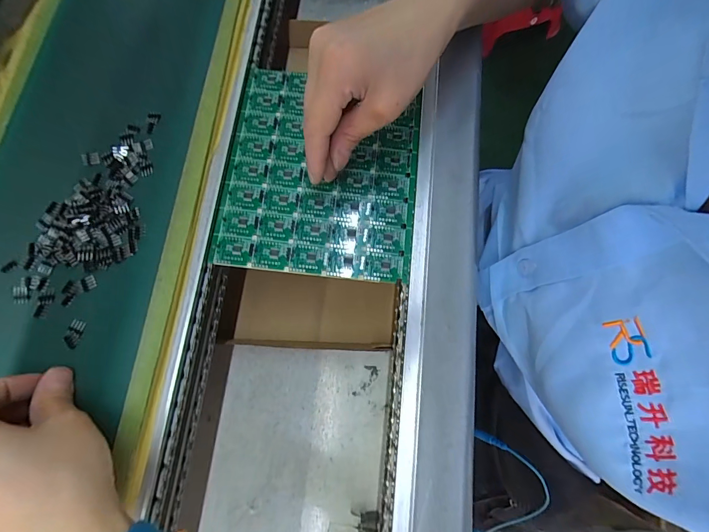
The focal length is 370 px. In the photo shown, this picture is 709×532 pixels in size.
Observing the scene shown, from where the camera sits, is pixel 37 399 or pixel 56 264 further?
pixel 56 264

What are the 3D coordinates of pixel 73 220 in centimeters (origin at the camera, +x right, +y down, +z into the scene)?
(-20.4, -3.3, 26.5)

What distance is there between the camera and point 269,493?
12.76 inches

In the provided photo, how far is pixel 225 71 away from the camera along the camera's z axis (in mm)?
306

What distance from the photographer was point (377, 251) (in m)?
0.275

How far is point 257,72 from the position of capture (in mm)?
315

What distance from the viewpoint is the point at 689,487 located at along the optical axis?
0.151 meters

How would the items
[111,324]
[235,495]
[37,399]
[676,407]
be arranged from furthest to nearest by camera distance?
[235,495] → [111,324] → [37,399] → [676,407]

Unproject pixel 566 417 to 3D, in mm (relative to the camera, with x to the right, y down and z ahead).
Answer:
(118, 85, 205)

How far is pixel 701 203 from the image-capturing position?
0.517 feet

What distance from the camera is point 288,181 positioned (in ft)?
0.948

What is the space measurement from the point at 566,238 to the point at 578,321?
49mm

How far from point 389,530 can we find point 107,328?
0.763ft

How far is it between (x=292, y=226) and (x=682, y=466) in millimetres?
253

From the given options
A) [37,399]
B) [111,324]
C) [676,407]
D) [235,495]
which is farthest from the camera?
[235,495]

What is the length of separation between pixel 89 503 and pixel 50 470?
2.5 centimetres

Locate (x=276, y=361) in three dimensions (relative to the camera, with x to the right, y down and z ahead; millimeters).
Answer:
(-76, 93, 356)

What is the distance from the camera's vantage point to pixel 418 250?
0.269 m

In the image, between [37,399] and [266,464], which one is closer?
[37,399]

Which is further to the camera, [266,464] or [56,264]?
[266,464]

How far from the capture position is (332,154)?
0.257 metres

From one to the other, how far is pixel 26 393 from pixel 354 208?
9.69 inches

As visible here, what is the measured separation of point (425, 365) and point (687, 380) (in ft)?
0.429
